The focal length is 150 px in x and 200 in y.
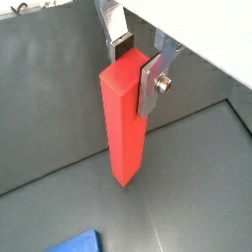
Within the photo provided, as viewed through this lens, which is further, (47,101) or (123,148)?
(47,101)

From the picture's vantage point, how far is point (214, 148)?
316 mm

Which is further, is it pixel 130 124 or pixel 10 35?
pixel 10 35

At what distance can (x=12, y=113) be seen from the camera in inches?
10.16

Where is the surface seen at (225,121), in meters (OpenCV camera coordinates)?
(0.229, -0.009, 0.343)

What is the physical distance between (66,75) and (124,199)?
0.194 m

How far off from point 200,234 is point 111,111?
0.740 ft

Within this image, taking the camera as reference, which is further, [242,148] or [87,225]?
[242,148]

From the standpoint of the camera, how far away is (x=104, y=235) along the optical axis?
0.832 ft

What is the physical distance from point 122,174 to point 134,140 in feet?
0.177

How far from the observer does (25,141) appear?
0.272 metres

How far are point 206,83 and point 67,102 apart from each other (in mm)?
292

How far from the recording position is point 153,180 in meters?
0.291

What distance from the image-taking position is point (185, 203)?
27.2 centimetres

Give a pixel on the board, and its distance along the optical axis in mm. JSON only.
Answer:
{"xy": [77, 243], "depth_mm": 206}

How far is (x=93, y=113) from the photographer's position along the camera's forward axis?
0.294 meters

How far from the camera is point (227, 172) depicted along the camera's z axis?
294 millimetres

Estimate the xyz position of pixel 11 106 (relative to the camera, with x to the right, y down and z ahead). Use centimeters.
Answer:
(-18.7, -2.6, 25.6)
